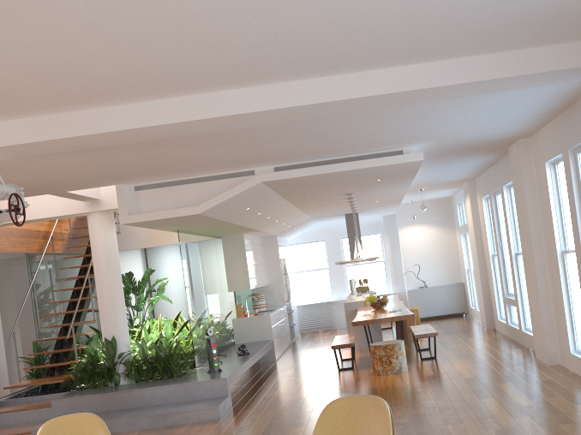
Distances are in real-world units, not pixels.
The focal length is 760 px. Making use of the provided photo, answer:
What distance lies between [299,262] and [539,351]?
974 cm

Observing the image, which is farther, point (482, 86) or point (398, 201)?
point (398, 201)

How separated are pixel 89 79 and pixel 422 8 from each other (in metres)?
2.01

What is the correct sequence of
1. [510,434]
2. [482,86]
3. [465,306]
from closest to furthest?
[482,86] < [510,434] < [465,306]

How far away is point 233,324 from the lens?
13.3 meters

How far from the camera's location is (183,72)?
15.6 feet

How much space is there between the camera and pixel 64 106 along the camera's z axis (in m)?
5.25

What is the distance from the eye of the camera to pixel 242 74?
4.94 m

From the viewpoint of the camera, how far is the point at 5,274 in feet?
44.6

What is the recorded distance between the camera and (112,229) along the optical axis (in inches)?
388

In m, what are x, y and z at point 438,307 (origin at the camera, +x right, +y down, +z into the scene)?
(3.34, 2.04, 16.94)

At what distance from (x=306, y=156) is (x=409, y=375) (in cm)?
323

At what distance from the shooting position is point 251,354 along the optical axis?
11063mm

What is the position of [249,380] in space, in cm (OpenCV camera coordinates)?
(-59, 238, 1107)

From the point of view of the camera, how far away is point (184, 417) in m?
8.29

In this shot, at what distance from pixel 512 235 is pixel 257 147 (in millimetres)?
5124

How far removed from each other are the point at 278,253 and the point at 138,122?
1051 centimetres

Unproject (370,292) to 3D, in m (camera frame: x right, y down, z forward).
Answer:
(1.63, 1.52, 15.30)

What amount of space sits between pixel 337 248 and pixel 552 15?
13.9m

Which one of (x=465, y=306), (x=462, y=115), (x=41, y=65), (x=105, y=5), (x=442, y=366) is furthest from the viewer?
(x=465, y=306)

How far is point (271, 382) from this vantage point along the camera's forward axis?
34.7 ft

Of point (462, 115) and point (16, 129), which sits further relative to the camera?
point (462, 115)
